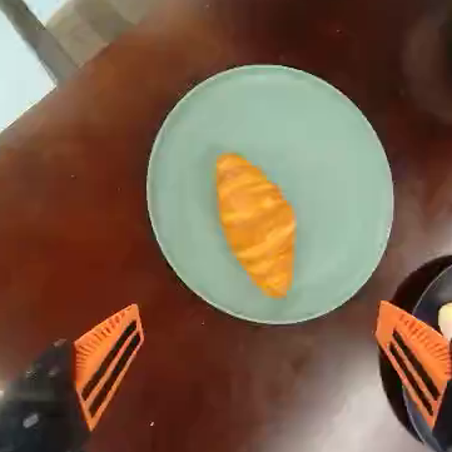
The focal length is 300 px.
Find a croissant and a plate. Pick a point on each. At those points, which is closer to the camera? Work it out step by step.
Croissant: at (257, 224), depth ≈ 26.4 cm
Plate: at (353, 192), depth ≈ 32.9 cm
Compare the depths: 26.4 < 32.9
Closer: croissant
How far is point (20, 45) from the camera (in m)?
0.872
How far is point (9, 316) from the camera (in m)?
0.251
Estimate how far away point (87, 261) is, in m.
0.269
